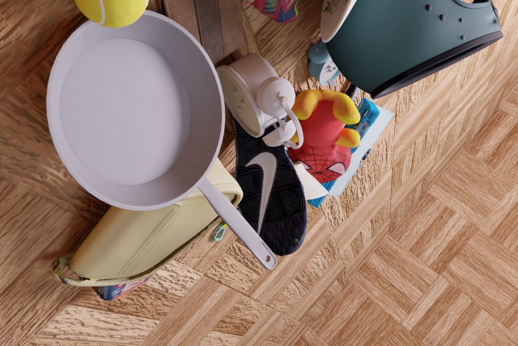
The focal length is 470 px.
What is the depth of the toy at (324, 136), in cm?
89.1
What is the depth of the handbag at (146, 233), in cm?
62.6
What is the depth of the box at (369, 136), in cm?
103.5
